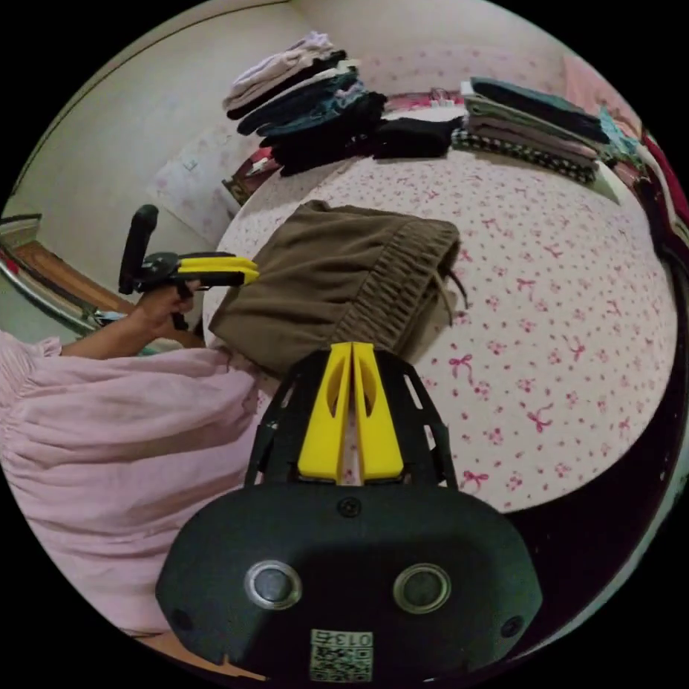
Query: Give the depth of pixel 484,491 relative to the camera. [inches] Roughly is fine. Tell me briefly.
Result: Close to 6in.
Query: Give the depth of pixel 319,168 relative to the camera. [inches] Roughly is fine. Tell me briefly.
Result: Close to 22in.
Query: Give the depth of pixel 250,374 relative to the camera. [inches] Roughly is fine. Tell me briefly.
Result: Close to 12in.
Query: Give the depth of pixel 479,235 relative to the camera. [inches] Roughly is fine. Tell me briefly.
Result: Close to 10in.
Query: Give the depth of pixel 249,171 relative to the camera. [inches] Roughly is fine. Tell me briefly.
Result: Close to 56in.
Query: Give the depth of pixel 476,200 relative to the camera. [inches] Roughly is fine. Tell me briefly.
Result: Close to 11in.
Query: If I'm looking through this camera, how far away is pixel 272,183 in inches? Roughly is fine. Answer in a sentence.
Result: That's 27in.
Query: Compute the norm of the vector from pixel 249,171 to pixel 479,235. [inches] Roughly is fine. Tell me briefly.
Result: ~85in
